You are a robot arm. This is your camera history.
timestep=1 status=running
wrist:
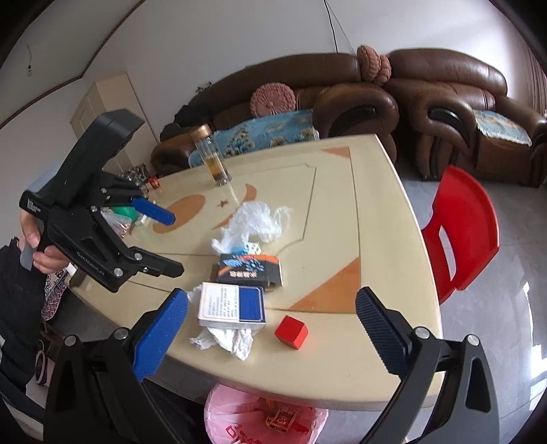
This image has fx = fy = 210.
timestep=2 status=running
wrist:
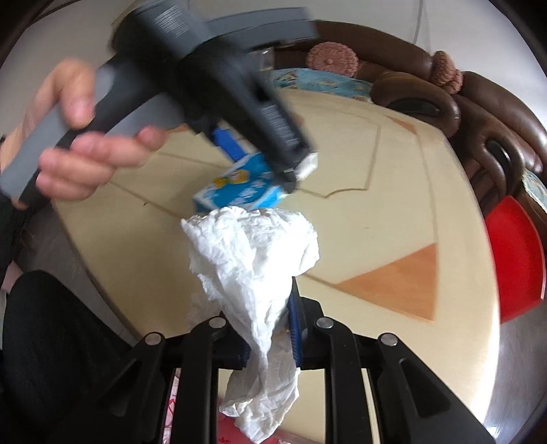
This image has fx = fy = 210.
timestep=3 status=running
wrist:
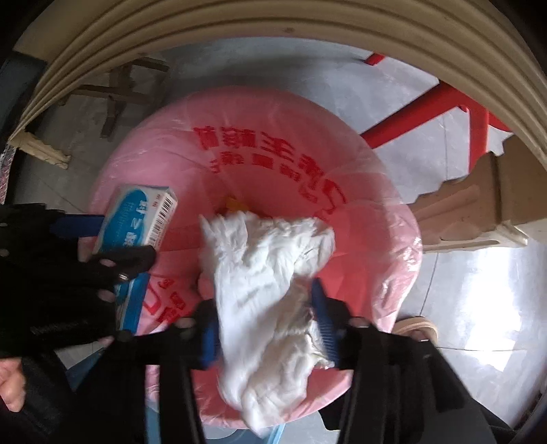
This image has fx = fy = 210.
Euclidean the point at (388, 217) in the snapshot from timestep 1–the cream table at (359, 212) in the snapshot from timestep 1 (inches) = 2.3
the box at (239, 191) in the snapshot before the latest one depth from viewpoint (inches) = 7.8
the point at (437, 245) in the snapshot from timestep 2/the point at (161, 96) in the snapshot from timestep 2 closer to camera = point at (161, 96) in the snapshot from timestep 2
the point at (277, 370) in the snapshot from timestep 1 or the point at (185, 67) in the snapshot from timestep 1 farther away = point at (185, 67) in the snapshot from timestep 1
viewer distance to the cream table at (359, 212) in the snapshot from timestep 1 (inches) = 15.1
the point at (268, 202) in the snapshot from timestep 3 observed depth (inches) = 11.6
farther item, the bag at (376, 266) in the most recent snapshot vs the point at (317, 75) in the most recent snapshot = point at (317, 75) in the most recent snapshot
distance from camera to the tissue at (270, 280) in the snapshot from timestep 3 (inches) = 4.4
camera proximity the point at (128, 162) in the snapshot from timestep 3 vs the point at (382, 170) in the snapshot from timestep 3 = point at (382, 170) in the snapshot from timestep 3
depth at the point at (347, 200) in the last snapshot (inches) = 5.7
